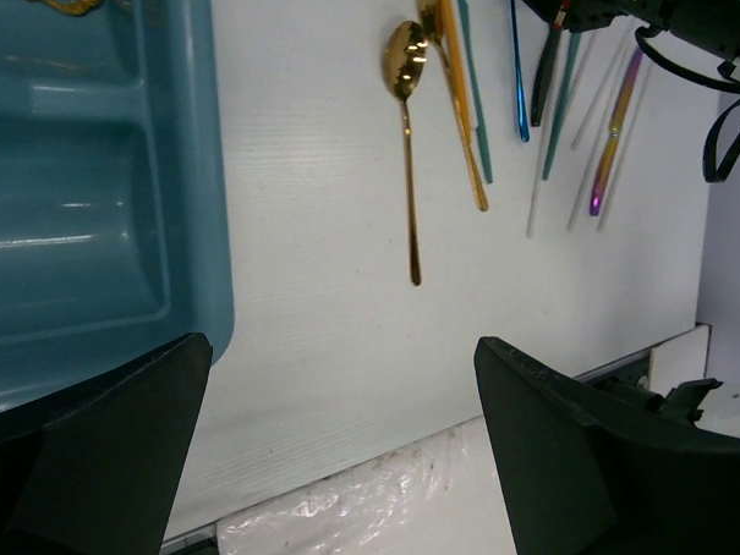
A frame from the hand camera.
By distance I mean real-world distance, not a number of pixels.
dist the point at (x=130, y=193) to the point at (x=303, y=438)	224 millimeters.
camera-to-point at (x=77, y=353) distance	213 millimeters.
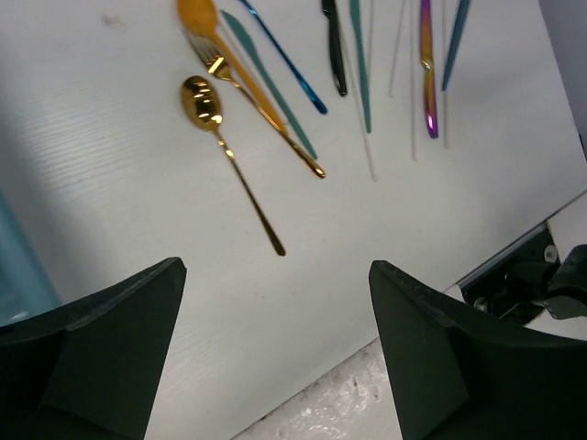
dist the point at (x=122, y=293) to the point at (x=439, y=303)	87 millimeters.
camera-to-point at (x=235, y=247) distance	385 millimeters.
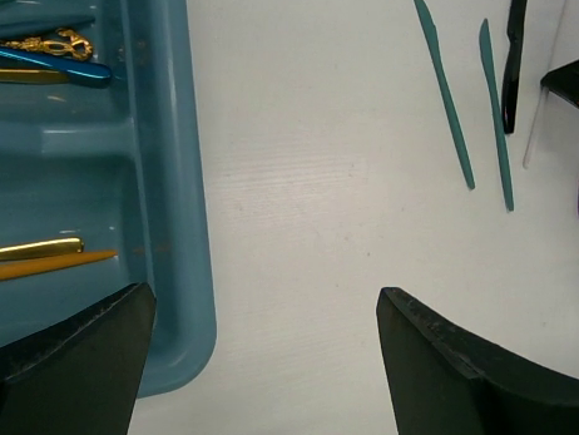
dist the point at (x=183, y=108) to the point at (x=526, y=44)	409 millimeters.
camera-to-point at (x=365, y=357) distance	402 millimeters.
